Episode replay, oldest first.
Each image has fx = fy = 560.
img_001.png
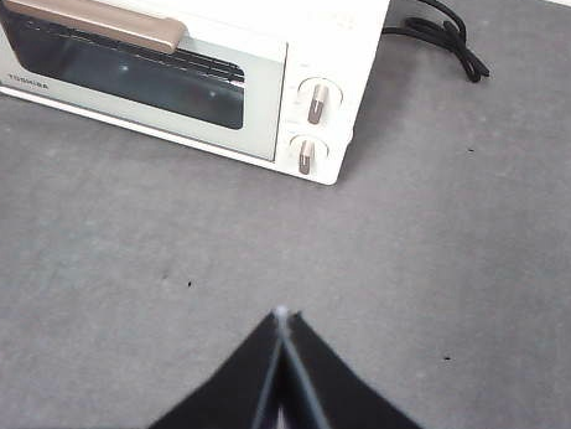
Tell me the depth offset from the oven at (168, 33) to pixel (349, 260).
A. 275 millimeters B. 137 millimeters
B.
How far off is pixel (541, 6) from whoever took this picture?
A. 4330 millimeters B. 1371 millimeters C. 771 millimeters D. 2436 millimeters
C.
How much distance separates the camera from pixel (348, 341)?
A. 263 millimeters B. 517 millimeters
B.
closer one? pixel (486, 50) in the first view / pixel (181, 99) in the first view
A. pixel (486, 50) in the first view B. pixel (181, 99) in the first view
B.
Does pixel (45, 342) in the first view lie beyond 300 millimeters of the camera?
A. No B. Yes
B.
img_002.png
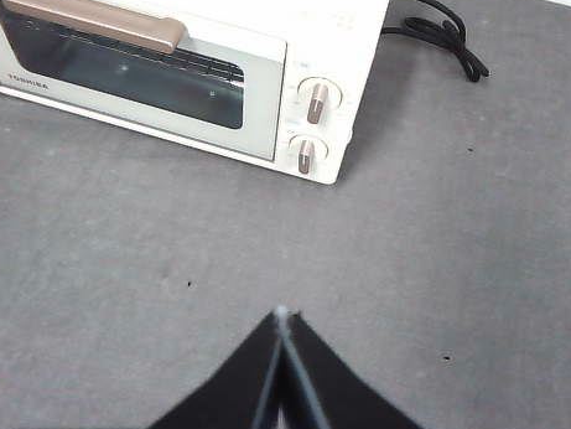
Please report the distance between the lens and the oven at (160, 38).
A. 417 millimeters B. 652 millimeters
A.
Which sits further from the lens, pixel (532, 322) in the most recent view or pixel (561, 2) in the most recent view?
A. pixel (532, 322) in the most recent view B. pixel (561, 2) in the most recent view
B.
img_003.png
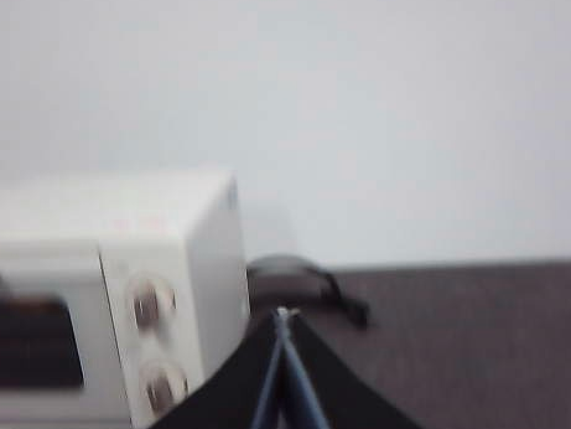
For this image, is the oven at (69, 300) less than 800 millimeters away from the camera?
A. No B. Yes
B.
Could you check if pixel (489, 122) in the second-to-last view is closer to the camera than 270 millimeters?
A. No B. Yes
A.
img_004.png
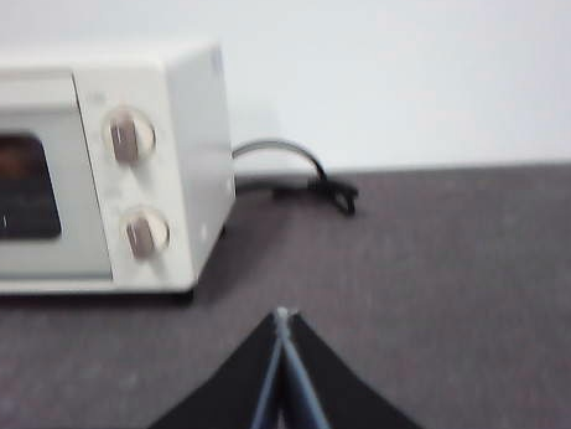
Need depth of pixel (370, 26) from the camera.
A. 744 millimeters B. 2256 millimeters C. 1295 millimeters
A.
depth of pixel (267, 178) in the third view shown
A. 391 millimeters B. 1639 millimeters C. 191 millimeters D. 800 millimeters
D.
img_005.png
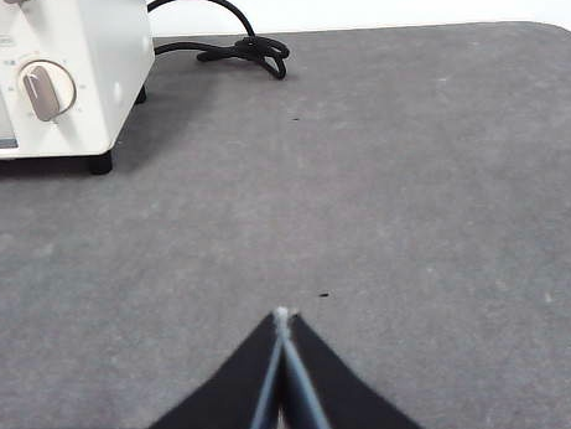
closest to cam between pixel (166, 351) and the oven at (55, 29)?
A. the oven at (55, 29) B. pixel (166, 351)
B.
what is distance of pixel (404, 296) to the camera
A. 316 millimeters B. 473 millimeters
A.
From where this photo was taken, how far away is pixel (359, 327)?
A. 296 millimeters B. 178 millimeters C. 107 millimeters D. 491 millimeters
A.
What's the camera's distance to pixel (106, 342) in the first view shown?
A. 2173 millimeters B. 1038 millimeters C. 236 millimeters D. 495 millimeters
D.
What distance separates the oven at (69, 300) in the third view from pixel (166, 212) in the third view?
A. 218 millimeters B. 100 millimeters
B.
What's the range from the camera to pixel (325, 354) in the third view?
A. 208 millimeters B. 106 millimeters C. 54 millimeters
B.
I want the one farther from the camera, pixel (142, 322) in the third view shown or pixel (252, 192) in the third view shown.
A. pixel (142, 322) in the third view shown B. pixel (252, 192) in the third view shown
B.
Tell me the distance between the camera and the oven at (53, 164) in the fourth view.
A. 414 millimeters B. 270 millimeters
A.
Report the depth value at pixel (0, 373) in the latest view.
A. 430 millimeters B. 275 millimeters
B.
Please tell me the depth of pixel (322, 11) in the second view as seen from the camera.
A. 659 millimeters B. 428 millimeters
B.
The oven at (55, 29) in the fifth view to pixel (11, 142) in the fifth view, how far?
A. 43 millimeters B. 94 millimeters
B.
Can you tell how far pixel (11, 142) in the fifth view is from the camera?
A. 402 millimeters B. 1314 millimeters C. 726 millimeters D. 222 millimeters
A.
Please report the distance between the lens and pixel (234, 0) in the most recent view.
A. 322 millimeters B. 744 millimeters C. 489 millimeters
B.
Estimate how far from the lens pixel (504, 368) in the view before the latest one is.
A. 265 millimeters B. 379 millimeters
B.
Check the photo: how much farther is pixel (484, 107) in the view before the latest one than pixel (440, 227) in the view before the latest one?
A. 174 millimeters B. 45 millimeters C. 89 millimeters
A.
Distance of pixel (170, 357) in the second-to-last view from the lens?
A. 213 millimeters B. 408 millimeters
B.
